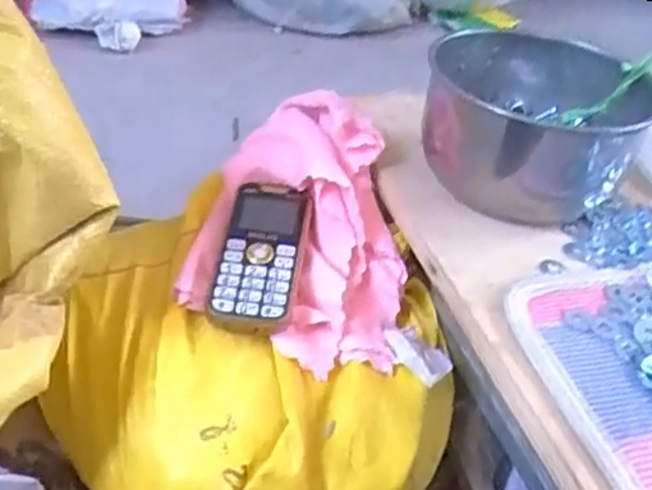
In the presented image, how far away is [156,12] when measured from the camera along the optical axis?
7.034 ft

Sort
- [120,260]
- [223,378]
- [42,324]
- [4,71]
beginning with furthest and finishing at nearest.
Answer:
[120,260], [223,378], [42,324], [4,71]

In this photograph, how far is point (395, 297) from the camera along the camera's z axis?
554mm

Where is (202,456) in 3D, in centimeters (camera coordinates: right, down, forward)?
(-7.5, 12.8, 44.4)

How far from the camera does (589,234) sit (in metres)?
0.55

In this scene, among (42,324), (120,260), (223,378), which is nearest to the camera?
(42,324)

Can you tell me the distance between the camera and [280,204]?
55.5 centimetres

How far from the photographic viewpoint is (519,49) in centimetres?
64.6

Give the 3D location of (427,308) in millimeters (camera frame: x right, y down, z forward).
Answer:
(79, 50, 569)

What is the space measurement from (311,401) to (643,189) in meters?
0.33

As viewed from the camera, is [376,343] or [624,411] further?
[376,343]

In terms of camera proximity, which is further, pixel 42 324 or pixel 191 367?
pixel 191 367

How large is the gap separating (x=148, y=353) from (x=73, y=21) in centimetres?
176.9

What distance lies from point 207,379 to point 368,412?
108 mm

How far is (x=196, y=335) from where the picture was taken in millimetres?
484

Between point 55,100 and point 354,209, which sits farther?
point 354,209

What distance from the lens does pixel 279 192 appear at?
1.849 feet

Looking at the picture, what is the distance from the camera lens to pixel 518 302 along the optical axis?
0.46 metres

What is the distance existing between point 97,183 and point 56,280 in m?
0.06

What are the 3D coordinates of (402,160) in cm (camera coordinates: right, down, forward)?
(6.3, -6.9, 59.8)

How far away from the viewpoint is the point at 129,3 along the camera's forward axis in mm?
2084

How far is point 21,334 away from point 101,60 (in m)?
1.74

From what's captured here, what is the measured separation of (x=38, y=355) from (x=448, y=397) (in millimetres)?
275
